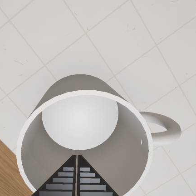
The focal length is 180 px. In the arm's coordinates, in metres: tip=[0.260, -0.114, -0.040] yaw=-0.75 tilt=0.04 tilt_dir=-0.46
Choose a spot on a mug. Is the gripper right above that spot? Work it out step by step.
Mug: pixel (90, 134)
Spot straight below the gripper: (75, 134)
Error right in the picture ≈ 0.017 m
Error up in the picture ≈ -0.001 m
Picture right, in the arm's axes = (cos(yaw), sin(yaw)) = (cos(-0.75), sin(-0.75)) = (0.732, -0.682)
Picture up, in the arm's axes = (-sin(yaw), cos(yaw)) = (0.682, 0.732)
Move = error right × picture right + error up × picture up = 0.017 × (0.732, -0.682) + (-0.001) × (0.682, 0.732) = (0.012, -0.012) m
Target = tip + move = (0.260, -0.114) + (0.012, -0.012) = (0.272, -0.126) m
Distance to move = √(0.012² + (-0.012)²) = 0.017 m
Lined up (within 0.02 m)? 0.017 < 0.02, so yes
